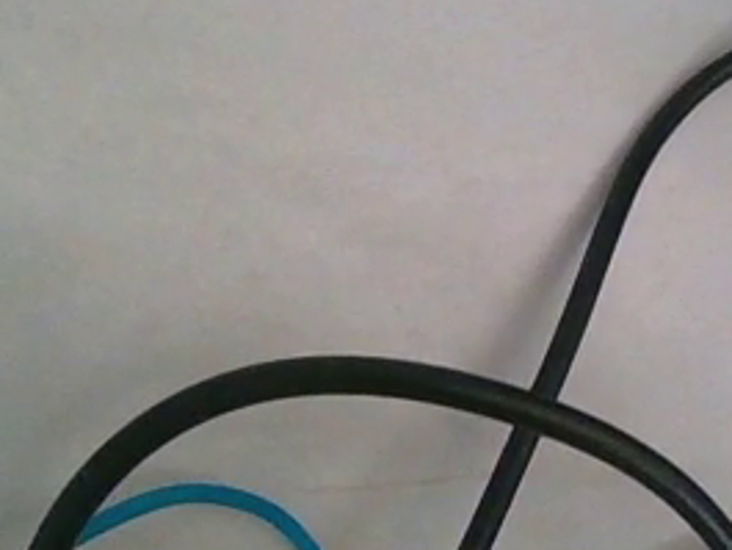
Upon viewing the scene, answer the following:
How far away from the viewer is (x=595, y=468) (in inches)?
5.09

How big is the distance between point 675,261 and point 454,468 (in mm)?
39

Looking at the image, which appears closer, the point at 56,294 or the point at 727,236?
the point at 56,294

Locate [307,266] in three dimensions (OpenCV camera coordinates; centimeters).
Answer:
(-0.6, -0.1, 11.8)

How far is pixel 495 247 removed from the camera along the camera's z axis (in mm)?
126

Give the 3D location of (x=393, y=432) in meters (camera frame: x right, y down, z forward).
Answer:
(0.003, 0.017, 0.120)

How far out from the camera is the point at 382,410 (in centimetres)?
12.0

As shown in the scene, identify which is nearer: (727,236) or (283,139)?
(283,139)

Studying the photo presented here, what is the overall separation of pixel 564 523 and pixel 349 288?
39mm

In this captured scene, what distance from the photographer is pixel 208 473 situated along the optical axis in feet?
0.373

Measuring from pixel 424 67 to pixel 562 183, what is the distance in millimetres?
22

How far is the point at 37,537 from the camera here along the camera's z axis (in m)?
0.106

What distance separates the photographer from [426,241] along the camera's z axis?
12.3 centimetres

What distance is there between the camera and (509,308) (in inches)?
4.96

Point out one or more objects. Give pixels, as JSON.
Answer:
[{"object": "cables", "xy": [625, 189]}]

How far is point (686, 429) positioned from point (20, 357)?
0.255 feet

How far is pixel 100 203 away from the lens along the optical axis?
11.1cm
